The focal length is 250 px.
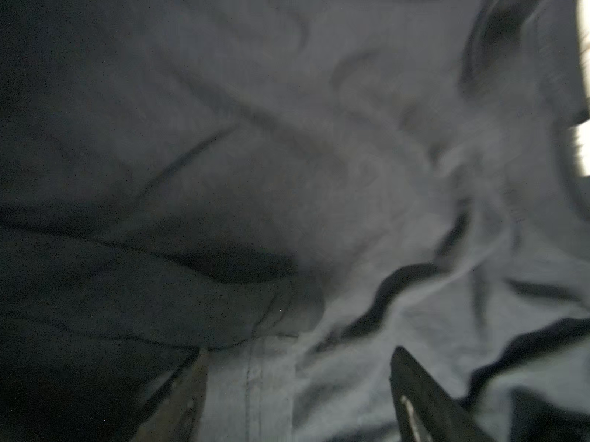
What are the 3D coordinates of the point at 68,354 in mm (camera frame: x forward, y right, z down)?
(102, -92, 51)

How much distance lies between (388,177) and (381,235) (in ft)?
0.09

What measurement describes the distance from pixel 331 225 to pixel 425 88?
0.270ft

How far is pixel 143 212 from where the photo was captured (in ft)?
0.34

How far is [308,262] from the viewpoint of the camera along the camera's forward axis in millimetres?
122

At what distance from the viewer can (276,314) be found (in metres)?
0.11

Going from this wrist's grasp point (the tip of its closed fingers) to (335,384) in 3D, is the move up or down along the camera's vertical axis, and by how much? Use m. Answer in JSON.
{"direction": "down", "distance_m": 0.030}

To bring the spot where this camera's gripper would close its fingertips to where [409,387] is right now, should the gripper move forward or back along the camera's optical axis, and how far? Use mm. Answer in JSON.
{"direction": "back", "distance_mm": 17}

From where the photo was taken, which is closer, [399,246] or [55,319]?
[55,319]

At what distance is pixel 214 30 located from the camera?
0.11 m

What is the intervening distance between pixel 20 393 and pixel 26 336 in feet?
0.07

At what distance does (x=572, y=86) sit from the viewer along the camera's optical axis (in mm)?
143

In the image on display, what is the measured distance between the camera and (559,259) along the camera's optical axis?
0.496ft

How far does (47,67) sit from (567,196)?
0.27 metres

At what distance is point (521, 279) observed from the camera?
0.484 ft

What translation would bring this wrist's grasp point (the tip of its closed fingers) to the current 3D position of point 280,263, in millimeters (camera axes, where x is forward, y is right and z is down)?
(25, -7, -32)

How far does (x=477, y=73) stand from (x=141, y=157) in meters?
0.17

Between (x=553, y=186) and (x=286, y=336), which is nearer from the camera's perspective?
(x=286, y=336)

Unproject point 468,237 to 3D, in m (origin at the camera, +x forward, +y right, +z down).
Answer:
(0.139, 0.098, 0.008)

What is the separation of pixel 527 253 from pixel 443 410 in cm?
13.3

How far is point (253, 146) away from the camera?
114 millimetres

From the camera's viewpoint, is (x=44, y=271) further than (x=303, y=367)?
No

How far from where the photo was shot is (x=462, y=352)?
144mm

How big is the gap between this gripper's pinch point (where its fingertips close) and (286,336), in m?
0.03

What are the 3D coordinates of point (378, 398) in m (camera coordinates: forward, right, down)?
(0.137, 0.046, 0.092)
